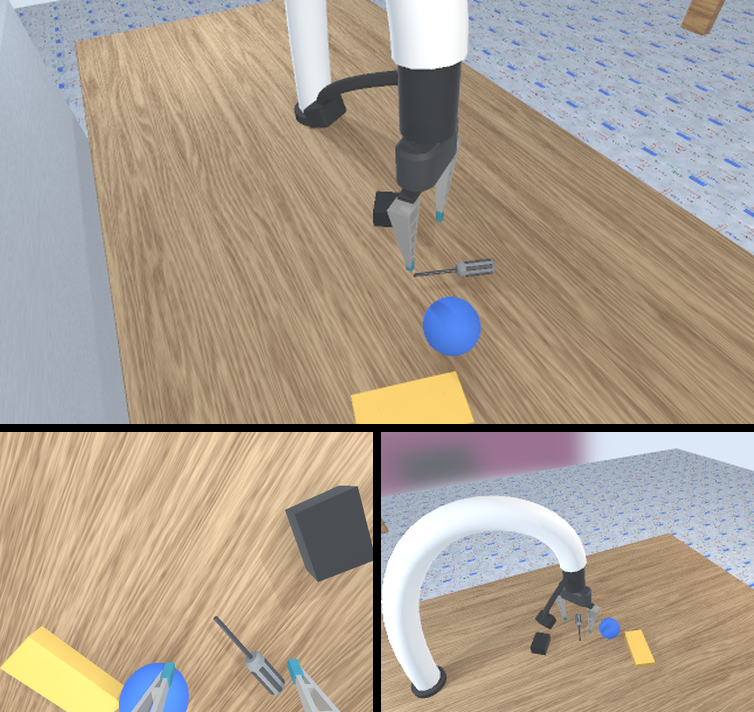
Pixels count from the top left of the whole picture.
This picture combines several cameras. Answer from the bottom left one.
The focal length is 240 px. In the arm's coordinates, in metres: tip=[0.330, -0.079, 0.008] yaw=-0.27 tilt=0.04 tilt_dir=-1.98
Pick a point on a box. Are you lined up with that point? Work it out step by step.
Box: at (63, 674)
Going straight down, the gripper lands at: (229, 618)
Gap right in the image ≈ -0.173 m
Gap up in the image ≈ -0.048 m
Image right, in the arm's axes = (cos(yaw), sin(yaw)) = (cos(-0.27), sin(-0.27)) = (0.964, -0.267)
Image up, in the arm's axes = (-sin(yaw), cos(yaw)) = (0.267, 0.964)
Move = gap right · image right + gap up · image up = -0.173 · (0.964, -0.267) + (-0.048) · (0.267, 0.964) = (-0.180, 0.000) m
New position = tip + move = (0.330, -0.079) + (-0.180, 0.000) = (0.150, -0.079) m
Length of the move = √((-0.180)² + 0.000²) = 0.180 m
Lined up (within 0.02 m)? 0.180 ≥ 0.02, so no
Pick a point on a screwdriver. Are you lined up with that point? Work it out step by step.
Screwdriver: at (257, 664)
Going straight down, the gripper lands at: (229, 618)
Gap right in the image ≈ 0.027 m
Gap up in the image ≈ -0.041 m
Image right, in the arm's axes = (cos(yaw), sin(yaw)) = (cos(-0.27), sin(-0.27)) = (0.964, -0.267)
Image up, in the arm's axes = (-sin(yaw), cos(yaw)) = (0.267, 0.964)
Move = gap right · image right + gap up · image up = 0.027 · (0.964, -0.267) + (-0.041) · (0.267, 0.964) = (0.015, -0.047) m
New position = tip + move = (0.330, -0.079) + (0.015, -0.047) = (0.345, -0.126) m
Length of the move = √(0.015² + (-0.047)²) = 0.049 m
Lined up (within 0.02 m)? 0.049 ≥ 0.02, so no
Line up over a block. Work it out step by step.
Block: at (332, 532)
Going straight down, the gripper lands at: (229, 618)
Gap right in the image ≈ 0.081 m
Gap up in the image ≈ 0.090 m
Image right, in the arm's axes = (cos(yaw), sin(yaw)) = (cos(-0.27), sin(-0.27)) = (0.964, -0.267)
Image up, in the arm's axes = (-sin(yaw), cos(yaw)) = (0.267, 0.964)
Move = gap right · image right + gap up · image up = 0.081 · (0.964, -0.267) + 0.090 · (0.267, 0.964) = (0.102, 0.065) m
New position = tip + move = (0.330, -0.079) + (0.102, 0.065) = (0.432, -0.014) m
Length of the move = √(0.102² + 0.065²) = 0.121 m
Lined up already (within 0.02 m)? 0.121 ≥ 0.02, so no
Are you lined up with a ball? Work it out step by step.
Ball: at (144, 681)
Going straight down, the gripper lands at: (229, 618)
Gap right in the image ≈ -0.079 m
Gap up in the image ≈ -0.036 m
Image right, in the arm's axes = (cos(yaw), sin(yaw)) = (cos(-0.27), sin(-0.27)) = (0.964, -0.267)
Image up, in the arm's axes = (-sin(yaw), cos(yaw)) = (0.267, 0.964)
Move = gap right · image right + gap up · image up = -0.079 · (0.964, -0.267) + (-0.036) · (0.267, 0.964) = (-0.086, -0.014) m
New position = tip + move = (0.330, -0.079) + (-0.086, -0.014) = (0.244, -0.093) m
Length of the move = √((-0.086)² + (-0.014)²) = 0.087 m
Lined up (within 0.02 m)? 0.087 ≥ 0.02, so no
